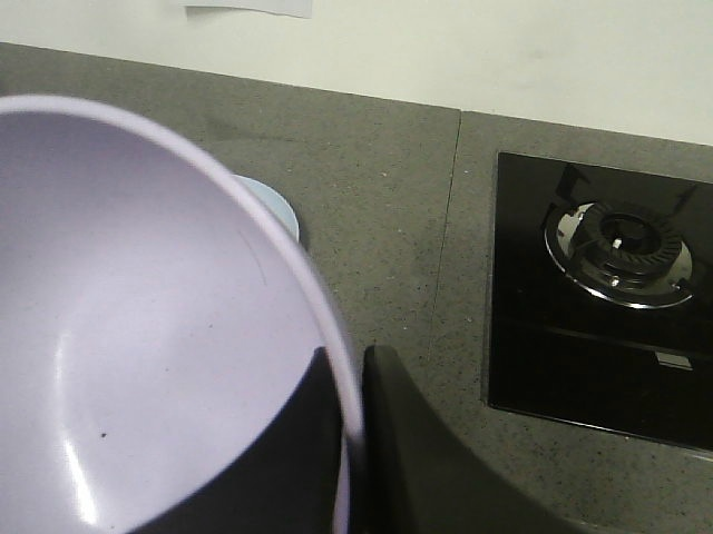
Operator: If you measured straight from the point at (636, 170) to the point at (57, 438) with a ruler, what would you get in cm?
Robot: 79.1 centimetres
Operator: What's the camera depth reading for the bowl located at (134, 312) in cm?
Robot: 16.2 centimetres
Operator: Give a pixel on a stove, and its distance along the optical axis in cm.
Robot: (618, 239), 62.2 centimetres
